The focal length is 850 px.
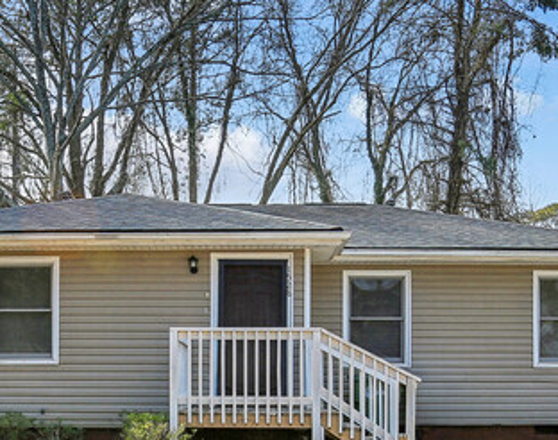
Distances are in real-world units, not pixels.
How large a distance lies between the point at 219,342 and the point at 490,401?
12.7 ft

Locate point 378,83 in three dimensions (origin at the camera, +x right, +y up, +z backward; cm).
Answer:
(250, 343, -2162)

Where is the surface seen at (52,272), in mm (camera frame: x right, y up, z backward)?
(-2888, -677, -10821)

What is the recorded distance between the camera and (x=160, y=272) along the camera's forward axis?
10.7 metres

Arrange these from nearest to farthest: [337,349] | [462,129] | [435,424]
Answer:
[337,349] → [435,424] → [462,129]

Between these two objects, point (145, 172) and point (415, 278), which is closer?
point (415, 278)

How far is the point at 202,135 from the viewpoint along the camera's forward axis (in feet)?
76.6

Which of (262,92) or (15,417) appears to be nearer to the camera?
(15,417)

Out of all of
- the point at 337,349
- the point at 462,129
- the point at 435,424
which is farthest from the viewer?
the point at 462,129

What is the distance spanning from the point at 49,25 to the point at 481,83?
10.0 m

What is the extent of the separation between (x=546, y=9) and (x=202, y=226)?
1363 centimetres

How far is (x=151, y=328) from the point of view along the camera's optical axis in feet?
34.9

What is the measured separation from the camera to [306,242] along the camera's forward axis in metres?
10.3

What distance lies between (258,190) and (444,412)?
471 inches

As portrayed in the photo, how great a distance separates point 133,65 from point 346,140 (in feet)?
19.2

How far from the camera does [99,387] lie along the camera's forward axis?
1062cm

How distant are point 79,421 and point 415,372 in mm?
4502

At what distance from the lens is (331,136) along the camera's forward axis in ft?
74.6

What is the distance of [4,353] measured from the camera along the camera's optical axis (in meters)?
10.8

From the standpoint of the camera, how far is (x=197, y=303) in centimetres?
1063

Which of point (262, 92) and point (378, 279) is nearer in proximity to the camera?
point (378, 279)

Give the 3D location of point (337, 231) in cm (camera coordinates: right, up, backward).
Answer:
(68, -14, -997)

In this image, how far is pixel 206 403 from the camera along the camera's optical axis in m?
9.39
